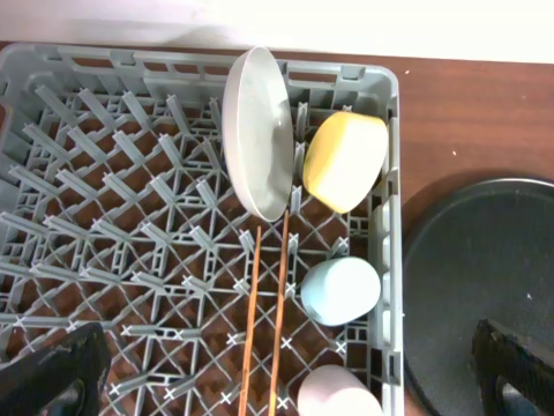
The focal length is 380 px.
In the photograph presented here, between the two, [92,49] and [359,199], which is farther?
[92,49]

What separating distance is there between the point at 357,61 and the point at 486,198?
0.911ft

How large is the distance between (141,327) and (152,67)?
0.33 m

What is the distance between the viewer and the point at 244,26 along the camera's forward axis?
543 mm

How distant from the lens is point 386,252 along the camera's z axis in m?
0.41

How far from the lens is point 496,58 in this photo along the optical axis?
22.33 inches

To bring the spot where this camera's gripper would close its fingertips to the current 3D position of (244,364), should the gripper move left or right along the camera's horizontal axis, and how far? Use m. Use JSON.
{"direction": "left", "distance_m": 0.040}

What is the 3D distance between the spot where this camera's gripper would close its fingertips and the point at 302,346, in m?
0.37

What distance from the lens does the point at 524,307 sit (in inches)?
17.77

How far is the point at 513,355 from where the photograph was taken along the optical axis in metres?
0.07

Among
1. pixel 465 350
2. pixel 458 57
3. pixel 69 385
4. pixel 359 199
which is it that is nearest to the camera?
pixel 69 385

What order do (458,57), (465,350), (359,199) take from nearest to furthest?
(359,199) < (465,350) < (458,57)

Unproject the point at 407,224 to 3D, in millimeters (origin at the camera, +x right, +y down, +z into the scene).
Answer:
(174, 22, 490)

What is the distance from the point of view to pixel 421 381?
1.411 feet

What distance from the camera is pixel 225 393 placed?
0.42 m

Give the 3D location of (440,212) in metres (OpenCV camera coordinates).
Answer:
(0.218, 0.005, 0.489)

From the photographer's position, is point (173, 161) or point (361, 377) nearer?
point (361, 377)

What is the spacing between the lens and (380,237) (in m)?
0.43

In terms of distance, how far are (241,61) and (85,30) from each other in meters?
0.36

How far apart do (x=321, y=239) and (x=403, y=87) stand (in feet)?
0.90

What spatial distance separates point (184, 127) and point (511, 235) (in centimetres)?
46.1

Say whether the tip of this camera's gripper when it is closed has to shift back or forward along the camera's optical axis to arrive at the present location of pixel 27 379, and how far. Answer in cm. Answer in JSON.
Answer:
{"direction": "back", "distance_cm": 2.6}

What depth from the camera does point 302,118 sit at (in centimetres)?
47.7

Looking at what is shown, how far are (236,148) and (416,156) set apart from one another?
29.9 cm

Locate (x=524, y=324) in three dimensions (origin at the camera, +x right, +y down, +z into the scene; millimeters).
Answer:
(306, 143, 446)

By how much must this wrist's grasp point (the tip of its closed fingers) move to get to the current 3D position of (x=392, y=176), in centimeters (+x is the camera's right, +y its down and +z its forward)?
(12.7, -7.0, 32.0)

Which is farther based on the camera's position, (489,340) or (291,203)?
(291,203)
